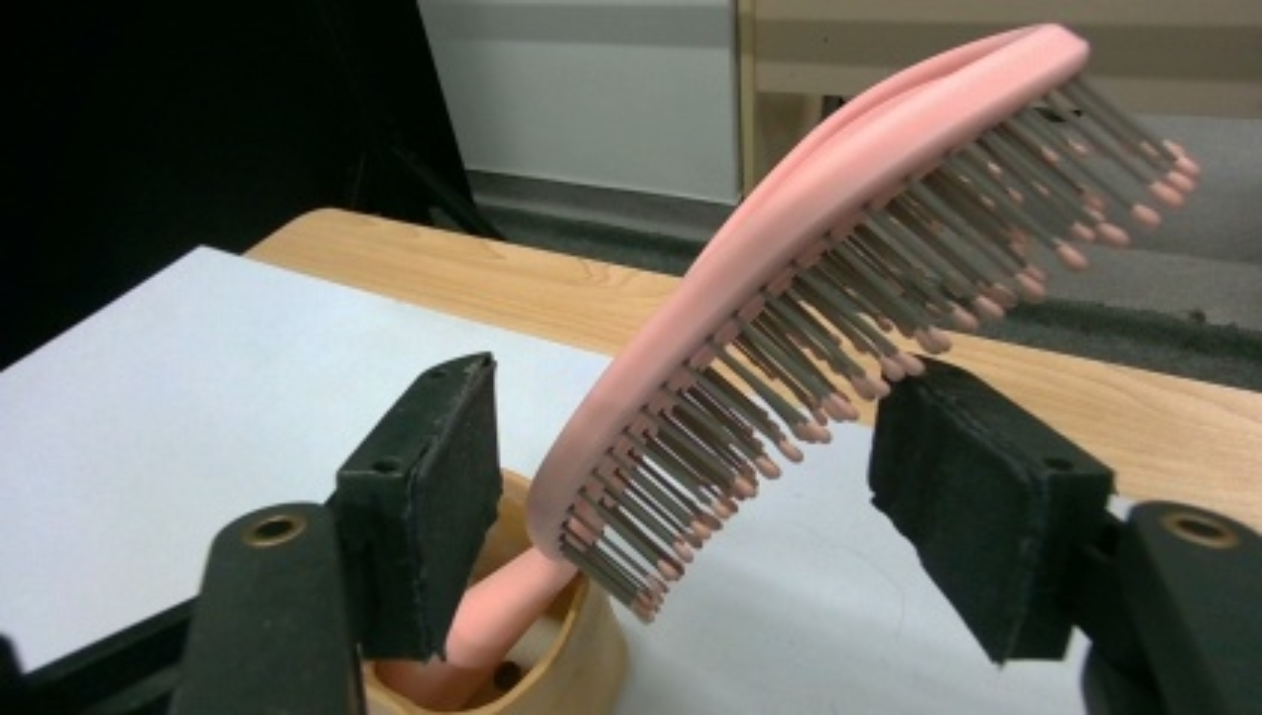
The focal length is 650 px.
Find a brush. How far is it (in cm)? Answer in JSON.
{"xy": [980, 168], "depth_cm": 7.0}
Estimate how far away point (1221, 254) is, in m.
1.247
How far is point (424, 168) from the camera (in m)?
1.431
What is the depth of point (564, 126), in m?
1.470
